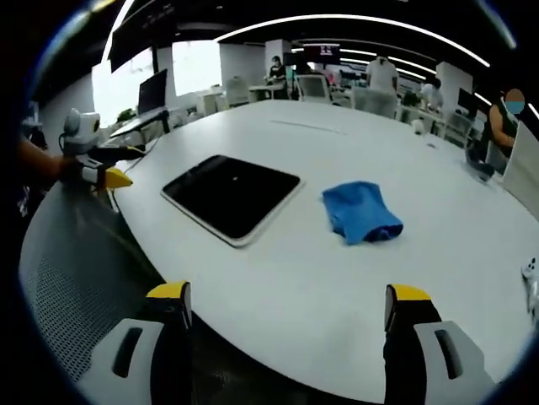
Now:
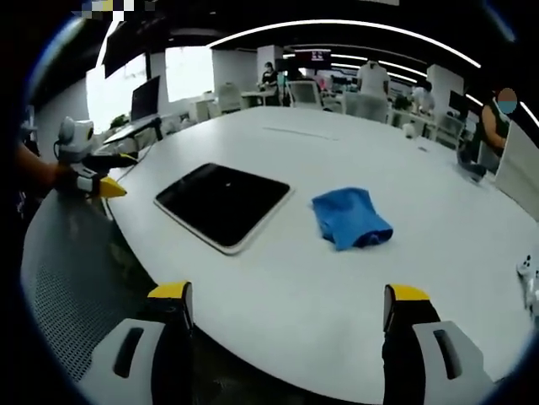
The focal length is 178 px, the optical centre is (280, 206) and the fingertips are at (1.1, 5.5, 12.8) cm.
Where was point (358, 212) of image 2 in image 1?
[368, 207]
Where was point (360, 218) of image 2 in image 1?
[370, 213]
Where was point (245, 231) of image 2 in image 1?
[254, 223]
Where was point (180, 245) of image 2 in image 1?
[188, 237]
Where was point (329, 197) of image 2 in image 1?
[339, 191]
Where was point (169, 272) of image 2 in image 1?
[177, 267]
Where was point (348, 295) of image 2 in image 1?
[357, 291]
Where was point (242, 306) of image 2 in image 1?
[249, 300]
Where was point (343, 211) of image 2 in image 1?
[353, 205]
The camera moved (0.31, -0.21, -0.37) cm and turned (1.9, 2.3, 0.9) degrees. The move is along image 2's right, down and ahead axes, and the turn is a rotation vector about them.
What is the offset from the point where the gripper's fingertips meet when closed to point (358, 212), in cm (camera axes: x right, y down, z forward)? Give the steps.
Same point in image 1: (368, 207)
Lens distortion: small
With the camera's turn undone = (368, 207) rotated by (-1.9, -2.3, -0.9) degrees = (359, 212)
Shift in x = 359 - 358 = 1 px, too small to triangulate
Depth ≈ 22.2 cm
Right of the camera ≈ 10.5 cm
Down from the camera ≈ 0.8 cm
From the fingertips = (right, down, depth) - fingertips = (10.5, 0.8, 22.2) - (1.1, 5.5, 12.8) = (9.4, -4.7, 9.4) cm
If I closed now, would that point be between the fingertips? no
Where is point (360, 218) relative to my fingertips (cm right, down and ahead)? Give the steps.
Same point in image 1: (370, 213)
Lens distortion: small
With the camera's turn undone = (370, 213) rotated by (-1.9, -2.3, -0.9) degrees = (361, 217)
Shift in x = 361 - 360 = 1 px, too small to triangulate
Depth ≈ 21.1 cm
Right of the camera ≈ 10.2 cm
Down from the camera ≈ 1.6 cm
From the fingertips = (right, down, depth) - fingertips = (10.2, 1.6, 21.1) - (1.1, 5.5, 12.8) = (9.1, -3.9, 8.3) cm
If I closed now, would that point be between the fingertips? no
